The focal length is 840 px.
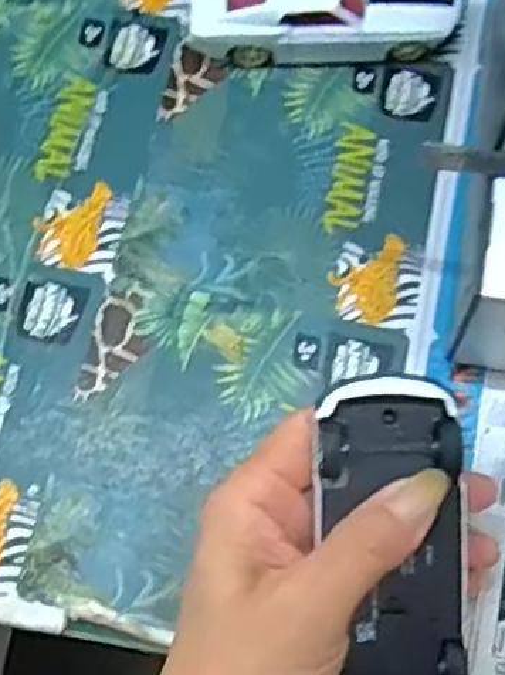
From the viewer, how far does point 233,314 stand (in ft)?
1.248

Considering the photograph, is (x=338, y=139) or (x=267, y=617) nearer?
(x=267, y=617)

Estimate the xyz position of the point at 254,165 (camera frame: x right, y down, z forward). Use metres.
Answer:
(0.001, -0.082, 0.403)

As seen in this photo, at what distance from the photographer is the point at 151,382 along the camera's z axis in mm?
374

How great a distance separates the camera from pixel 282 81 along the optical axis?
0.421 metres

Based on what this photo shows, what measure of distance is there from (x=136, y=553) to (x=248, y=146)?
196 mm

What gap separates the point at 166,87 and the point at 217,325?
130mm

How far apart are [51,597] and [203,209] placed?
0.606 feet

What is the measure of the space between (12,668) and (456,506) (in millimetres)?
412

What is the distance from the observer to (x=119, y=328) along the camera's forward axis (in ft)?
1.261

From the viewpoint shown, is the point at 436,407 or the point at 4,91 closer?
the point at 436,407

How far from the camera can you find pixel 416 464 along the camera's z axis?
28.8 cm

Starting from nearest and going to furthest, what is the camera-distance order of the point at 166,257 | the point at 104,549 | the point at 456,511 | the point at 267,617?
the point at 267,617 < the point at 456,511 < the point at 104,549 < the point at 166,257

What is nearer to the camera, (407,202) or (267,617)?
(267,617)

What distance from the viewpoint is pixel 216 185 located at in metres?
0.400

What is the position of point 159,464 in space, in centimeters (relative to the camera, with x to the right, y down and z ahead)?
(-4.0, 5.4, 36.0)

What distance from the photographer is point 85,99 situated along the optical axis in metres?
0.422

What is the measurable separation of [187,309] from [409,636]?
17.3 centimetres

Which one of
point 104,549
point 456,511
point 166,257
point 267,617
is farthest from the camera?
point 166,257

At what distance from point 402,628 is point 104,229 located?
22.5 cm

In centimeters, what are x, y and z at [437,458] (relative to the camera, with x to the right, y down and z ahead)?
(6.4, 4.2, 28.7)

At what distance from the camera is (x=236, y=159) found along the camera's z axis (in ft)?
1.327

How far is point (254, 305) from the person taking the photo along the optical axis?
0.381 metres
